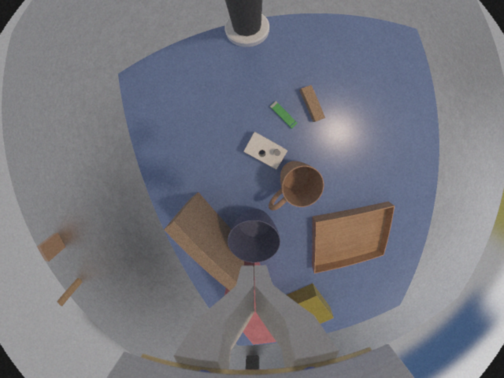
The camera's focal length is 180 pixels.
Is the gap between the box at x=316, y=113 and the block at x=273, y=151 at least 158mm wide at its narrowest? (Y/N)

N

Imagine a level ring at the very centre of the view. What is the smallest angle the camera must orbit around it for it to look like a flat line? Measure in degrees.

~71°

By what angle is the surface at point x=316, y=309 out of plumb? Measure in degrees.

~90°

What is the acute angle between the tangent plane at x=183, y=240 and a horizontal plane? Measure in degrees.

~1°

